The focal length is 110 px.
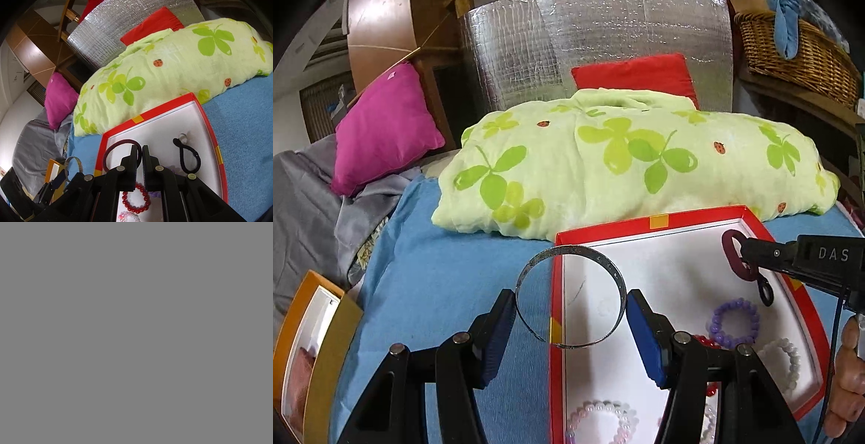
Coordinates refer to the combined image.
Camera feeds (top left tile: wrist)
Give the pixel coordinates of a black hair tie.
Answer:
[189,159]

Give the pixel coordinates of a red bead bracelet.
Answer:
[136,201]

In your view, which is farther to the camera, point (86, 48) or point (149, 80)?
point (86, 48)

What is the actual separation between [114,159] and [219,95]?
0.291 meters

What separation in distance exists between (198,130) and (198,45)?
157mm

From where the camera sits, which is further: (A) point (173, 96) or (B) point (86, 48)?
(B) point (86, 48)

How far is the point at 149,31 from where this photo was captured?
1.563ft

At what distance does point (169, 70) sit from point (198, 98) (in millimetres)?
82

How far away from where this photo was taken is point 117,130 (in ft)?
0.938

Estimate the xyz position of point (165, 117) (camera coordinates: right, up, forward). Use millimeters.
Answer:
(59, 8, 222)

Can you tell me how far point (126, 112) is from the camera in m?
0.261

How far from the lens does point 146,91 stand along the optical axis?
0.215 meters

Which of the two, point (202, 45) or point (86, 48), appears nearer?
point (202, 45)

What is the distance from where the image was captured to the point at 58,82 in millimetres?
573

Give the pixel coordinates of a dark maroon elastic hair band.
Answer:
[115,148]

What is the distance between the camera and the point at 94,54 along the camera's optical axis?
2.299ft

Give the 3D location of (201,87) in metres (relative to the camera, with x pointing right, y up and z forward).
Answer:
(0.121, 0.063, 0.169)

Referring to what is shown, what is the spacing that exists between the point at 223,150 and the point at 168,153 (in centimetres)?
9.8

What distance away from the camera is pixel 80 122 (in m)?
0.337

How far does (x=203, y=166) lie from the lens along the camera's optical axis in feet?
0.408
